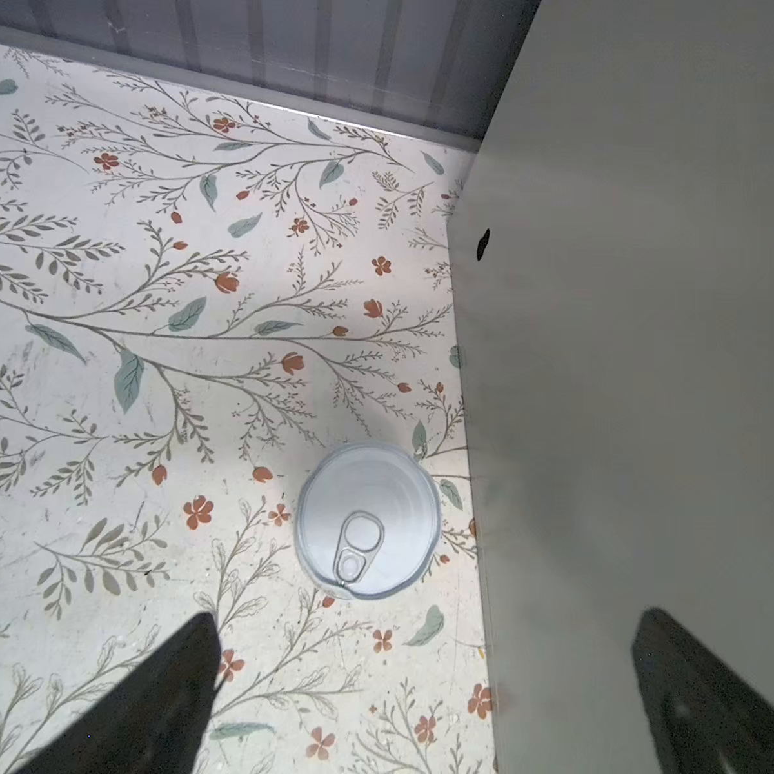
**Question:** Check: the silver-lidded can near (369, 520) lies to the left of the end effector?
**Answer:** yes

